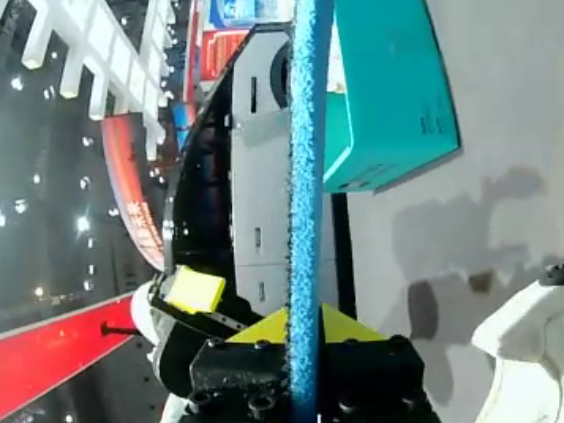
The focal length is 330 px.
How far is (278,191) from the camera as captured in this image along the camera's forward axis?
2.68 m

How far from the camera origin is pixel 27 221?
4.52 meters

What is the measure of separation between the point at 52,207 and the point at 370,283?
6130 millimetres

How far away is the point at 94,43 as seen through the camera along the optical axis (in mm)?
5520

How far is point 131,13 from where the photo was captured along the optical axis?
604.3cm

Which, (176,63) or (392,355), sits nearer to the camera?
(392,355)

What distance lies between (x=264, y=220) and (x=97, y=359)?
5.49 meters

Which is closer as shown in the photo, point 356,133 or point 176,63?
point 356,133

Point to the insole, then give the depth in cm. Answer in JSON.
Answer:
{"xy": [304, 122], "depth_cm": 7.0}

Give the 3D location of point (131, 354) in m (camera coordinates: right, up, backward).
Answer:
(-3.140, -2.993, -6.034)

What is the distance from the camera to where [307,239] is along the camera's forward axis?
72mm

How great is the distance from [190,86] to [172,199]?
190.33 inches

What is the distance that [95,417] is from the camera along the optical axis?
517.9 centimetres

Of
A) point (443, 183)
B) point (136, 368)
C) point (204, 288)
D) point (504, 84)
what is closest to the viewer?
point (204, 288)

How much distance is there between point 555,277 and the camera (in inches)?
6.02

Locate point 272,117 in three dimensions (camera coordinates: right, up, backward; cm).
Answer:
(-2.5, 22.9, -79.8)

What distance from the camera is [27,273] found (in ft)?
14.57

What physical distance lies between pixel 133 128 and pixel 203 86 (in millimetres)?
1705
